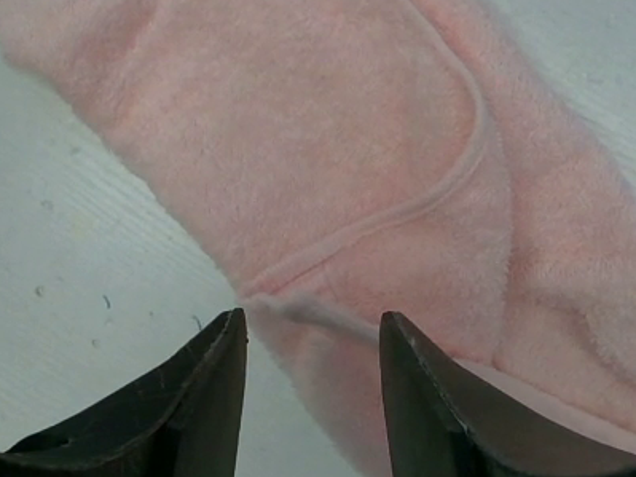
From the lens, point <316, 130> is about 9 in away.
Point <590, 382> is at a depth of 8 in.
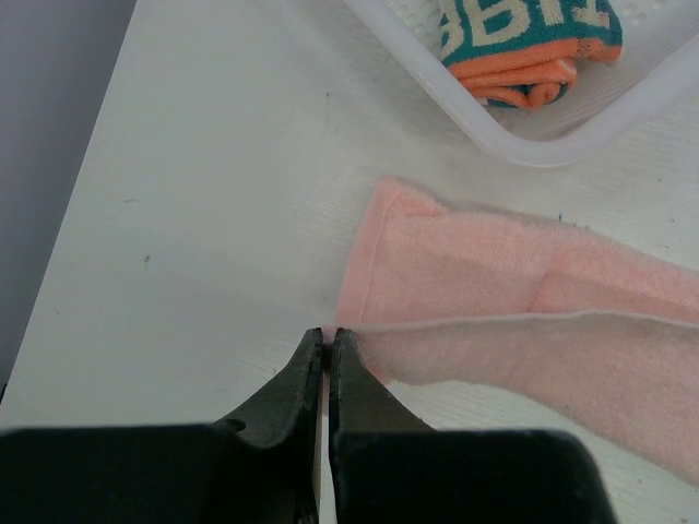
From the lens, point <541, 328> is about 10 in away.
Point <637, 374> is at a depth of 10 in.
